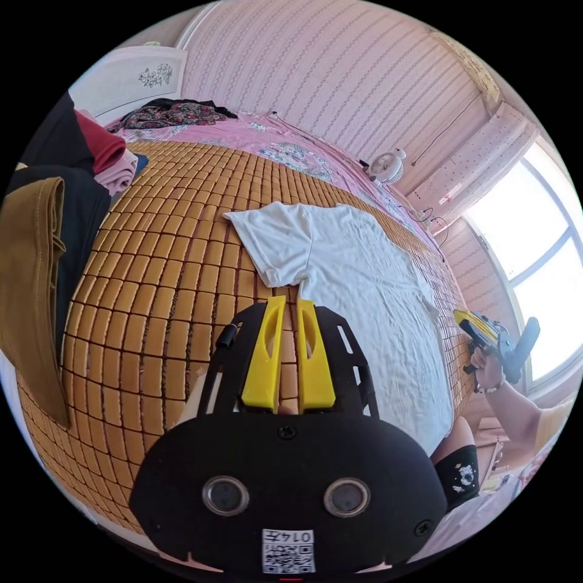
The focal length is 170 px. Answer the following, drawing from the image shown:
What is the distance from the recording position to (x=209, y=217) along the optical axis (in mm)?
234

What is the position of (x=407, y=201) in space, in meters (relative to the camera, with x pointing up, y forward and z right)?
(0.906, 1.248, 1.067)

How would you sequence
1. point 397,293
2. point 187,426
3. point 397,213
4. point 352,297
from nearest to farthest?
point 187,426, point 352,297, point 397,293, point 397,213

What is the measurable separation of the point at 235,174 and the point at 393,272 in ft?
1.512

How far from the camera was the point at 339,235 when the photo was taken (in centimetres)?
36.9

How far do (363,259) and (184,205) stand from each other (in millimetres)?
374

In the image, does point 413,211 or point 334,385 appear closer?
point 334,385

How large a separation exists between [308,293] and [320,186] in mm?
422

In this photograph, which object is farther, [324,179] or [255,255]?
[324,179]

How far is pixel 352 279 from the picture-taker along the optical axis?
31.5 cm

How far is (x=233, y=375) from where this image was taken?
0.067m

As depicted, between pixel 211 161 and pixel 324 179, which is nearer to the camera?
pixel 211 161

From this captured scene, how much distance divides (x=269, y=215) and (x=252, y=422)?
30.5 centimetres

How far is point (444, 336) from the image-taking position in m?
0.433

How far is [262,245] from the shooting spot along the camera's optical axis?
25.3 centimetres

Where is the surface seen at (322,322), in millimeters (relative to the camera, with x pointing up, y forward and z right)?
(-14, 97, 16)

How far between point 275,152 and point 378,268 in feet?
1.823

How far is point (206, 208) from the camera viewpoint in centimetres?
23.8

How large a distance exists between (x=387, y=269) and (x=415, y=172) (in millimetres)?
2003

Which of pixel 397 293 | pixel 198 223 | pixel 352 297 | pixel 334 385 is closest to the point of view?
pixel 334 385

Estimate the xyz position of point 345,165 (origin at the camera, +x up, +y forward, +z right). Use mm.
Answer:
(771, 797, 297)

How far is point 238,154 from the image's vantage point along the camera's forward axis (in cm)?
37.3

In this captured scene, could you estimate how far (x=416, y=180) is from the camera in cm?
142.7
